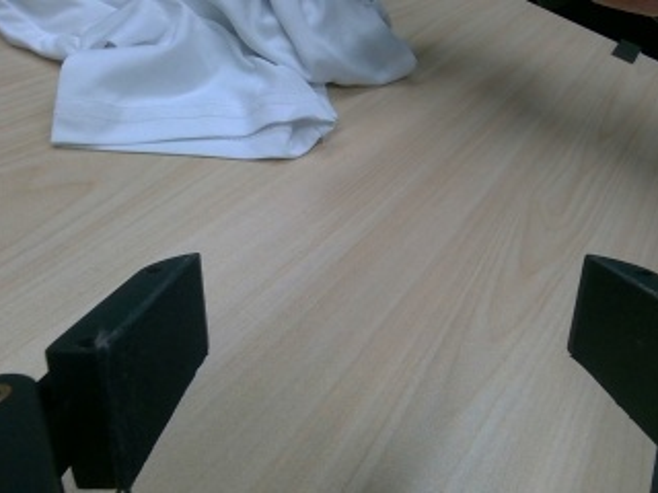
**Question:** Report the point-to-point distance between the spot at pixel 325,370 and the shirt near 212,72.
**Answer:** Close to 0.173 m.

**Question:** Which is nearer to the camera, would you say: the shirt near 212,72 or the spot at pixel 578,403?
**Answer:** The spot at pixel 578,403 is closest.

**Question:** Is distance camera to the spot at pixel 325,438 smaller than 0.3 m? Reply YES or NO.
**Answer:** YES.

**Question:** Does the camera see the spot at pixel 301,401 from a shorter distance than the spot at pixel 332,309? Reply YES or NO.
**Answer:** YES.

**Question:** Say the depth of the spot at pixel 325,370.
**Answer:** The spot at pixel 325,370 sits about 0.155 m away.

**Question:** Estimate the camera's range to the spot at pixel 29,31.
**Answer:** About 0.240 m from the camera.

**Question:** How far is it from the spot at pixel 632,366 over to the spot at pixel 301,401?
**Answer:** Just about 0.099 m.

